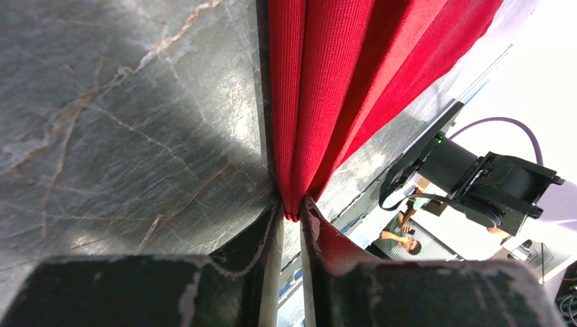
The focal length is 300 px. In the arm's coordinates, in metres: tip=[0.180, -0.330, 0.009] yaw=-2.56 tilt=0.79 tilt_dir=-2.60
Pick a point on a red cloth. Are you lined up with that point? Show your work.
Red cloth: pixel (373, 58)
Going straight down, the gripper lands at: (282, 195)
Gap right in the picture ≈ 0.040 m
Gap up in the picture ≈ 0.065 m
Picture right, in the arm's axes = (cos(yaw), sin(yaw)) = (cos(-2.56), sin(-2.56)) = (-0.836, -0.549)
Picture up, in the arm's axes = (-sin(yaw), cos(yaw)) = (0.549, -0.836)
Move = gap right × picture right + gap up × picture up = 0.040 × (-0.836, -0.549) + 0.065 × (0.549, -0.836) = (0.002, -0.076) m
New position = tip + move = (0.180, -0.330) + (0.002, -0.076) = (0.182, -0.406) m
Length of the move = √(0.002² + (-0.076)²) = 0.076 m
Lined up (within 0.02 m)? 0.076 ≥ 0.02, so no
